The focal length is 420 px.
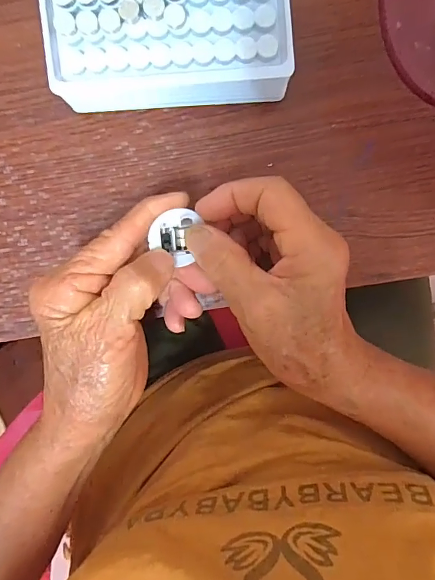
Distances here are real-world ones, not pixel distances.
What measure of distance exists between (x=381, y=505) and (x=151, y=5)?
285 millimetres

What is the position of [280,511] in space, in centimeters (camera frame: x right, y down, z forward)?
(3.4, 11.7, 23.3)

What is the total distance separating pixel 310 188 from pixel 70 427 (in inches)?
7.66

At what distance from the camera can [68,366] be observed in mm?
204

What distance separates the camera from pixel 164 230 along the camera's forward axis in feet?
0.743

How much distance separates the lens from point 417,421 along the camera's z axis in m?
0.233

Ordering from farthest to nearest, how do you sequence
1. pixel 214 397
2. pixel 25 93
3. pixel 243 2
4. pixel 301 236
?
pixel 214 397, pixel 25 93, pixel 243 2, pixel 301 236

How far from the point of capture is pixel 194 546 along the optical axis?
22.0 centimetres

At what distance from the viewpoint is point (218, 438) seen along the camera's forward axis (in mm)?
289

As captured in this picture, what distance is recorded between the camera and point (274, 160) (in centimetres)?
26.1

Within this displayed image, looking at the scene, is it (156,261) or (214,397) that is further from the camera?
(214,397)

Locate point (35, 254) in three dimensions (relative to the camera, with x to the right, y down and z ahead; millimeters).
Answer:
(-117, -24, 271)

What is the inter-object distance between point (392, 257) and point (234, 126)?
0.135 meters

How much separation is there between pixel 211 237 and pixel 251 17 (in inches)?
4.76

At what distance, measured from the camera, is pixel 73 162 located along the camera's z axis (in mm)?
263

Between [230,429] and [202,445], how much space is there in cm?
2.1

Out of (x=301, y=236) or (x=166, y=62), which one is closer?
(x=301, y=236)

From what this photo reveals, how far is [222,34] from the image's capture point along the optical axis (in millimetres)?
214

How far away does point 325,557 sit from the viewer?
0.677ft

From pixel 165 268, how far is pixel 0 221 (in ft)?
0.413

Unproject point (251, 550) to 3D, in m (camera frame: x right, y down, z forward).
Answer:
(0.017, 0.126, 0.215)

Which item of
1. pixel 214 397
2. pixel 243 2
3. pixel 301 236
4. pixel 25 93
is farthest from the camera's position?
pixel 214 397

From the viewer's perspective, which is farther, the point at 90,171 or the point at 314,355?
the point at 90,171
